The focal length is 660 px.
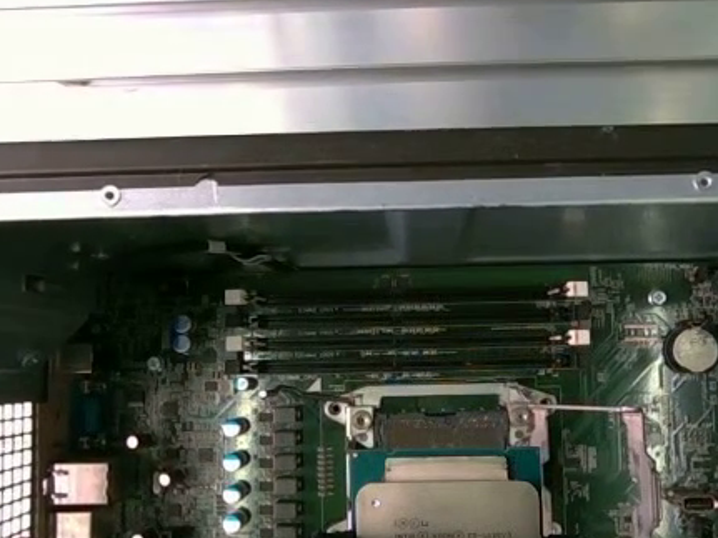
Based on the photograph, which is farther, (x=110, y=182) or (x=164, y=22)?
(x=164, y=22)

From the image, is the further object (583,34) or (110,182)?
(583,34)

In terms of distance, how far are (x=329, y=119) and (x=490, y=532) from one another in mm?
234

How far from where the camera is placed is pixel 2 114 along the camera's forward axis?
0.349 meters

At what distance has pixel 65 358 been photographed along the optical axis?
28.4 cm

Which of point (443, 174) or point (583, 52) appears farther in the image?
point (583, 52)

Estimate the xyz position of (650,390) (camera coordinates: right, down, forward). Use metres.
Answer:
(0.130, 0.054, 0.282)

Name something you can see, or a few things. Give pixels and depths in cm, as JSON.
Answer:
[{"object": "cpu cover", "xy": [640, 485], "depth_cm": 22.1}]

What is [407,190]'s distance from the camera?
6.07 inches

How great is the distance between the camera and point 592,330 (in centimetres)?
28.8

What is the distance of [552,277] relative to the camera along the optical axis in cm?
29.1

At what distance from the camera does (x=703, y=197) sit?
0.146 meters

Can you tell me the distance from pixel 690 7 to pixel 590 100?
69 millimetres

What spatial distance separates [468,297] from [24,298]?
0.174 meters

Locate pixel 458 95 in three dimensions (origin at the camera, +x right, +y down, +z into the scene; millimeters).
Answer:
(50, -85, 326)

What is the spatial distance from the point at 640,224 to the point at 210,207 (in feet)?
0.424

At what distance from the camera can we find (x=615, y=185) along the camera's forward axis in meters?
0.148

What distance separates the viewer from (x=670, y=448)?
27.8 centimetres
